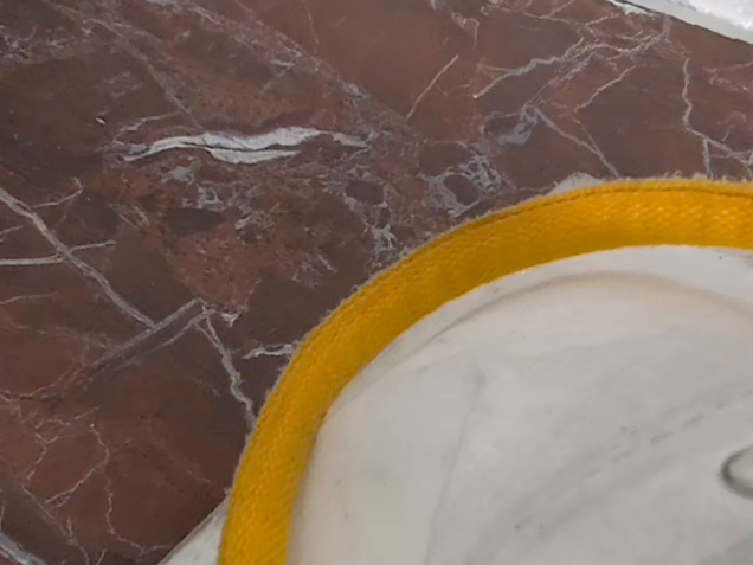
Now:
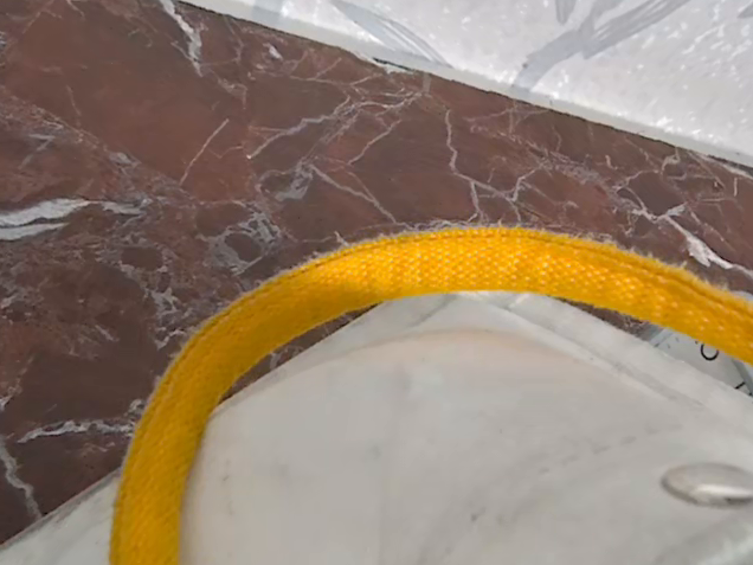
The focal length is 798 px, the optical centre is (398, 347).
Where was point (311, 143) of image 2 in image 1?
[539, 86]
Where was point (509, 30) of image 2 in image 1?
out of view
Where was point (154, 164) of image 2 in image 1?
[383, 97]
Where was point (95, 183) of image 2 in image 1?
[327, 113]
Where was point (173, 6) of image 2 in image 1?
out of view
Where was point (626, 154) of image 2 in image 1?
out of view
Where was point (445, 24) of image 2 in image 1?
out of view
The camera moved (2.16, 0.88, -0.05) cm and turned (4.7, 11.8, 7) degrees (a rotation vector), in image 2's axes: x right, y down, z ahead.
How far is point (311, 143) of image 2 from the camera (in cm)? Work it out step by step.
Match in image 1: (539, 86)
Lens distortion: small, but non-square pixels can throw off triangulation
Estimated depth ≈ 48.7 cm
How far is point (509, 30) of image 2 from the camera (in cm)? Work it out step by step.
Match in image 1: out of view, so can't triangulate
Estimated depth ≈ 58.9 cm
